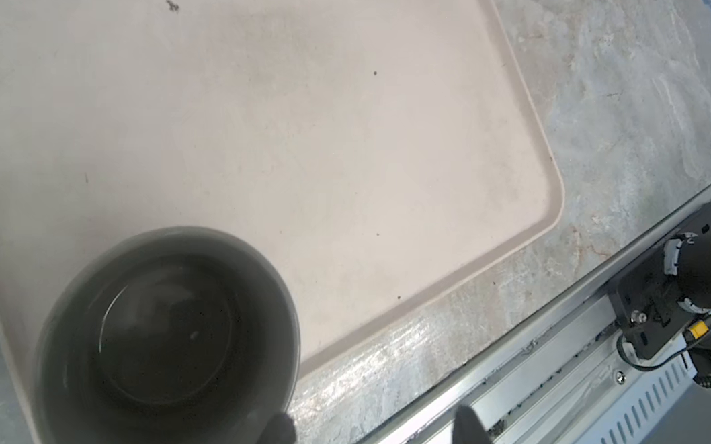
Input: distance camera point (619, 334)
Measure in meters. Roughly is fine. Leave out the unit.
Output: 0.40
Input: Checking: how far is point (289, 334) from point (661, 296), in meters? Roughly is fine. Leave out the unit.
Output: 0.38
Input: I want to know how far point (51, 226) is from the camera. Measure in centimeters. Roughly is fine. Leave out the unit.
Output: 24
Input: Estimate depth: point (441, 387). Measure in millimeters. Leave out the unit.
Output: 329
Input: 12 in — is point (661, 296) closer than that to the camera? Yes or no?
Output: No
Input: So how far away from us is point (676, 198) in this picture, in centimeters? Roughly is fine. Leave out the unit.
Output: 46
